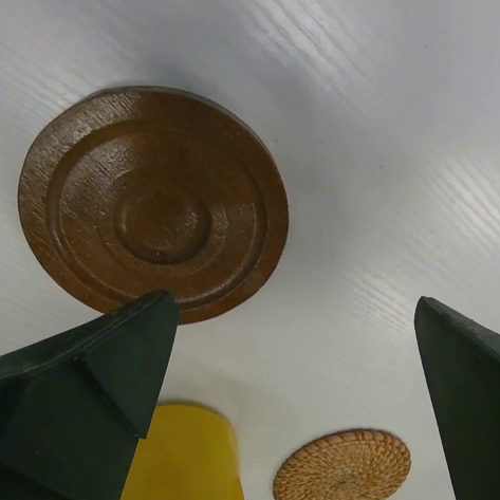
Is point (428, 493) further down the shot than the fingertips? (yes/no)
Yes.

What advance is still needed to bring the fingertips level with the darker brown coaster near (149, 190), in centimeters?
About 4.7 cm.

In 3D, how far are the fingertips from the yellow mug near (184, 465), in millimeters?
It's 124 mm.

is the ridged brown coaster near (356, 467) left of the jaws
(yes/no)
no

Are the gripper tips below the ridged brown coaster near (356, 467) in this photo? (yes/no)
No.

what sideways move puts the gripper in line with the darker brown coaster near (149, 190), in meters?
0.062 m to the left, more or less.

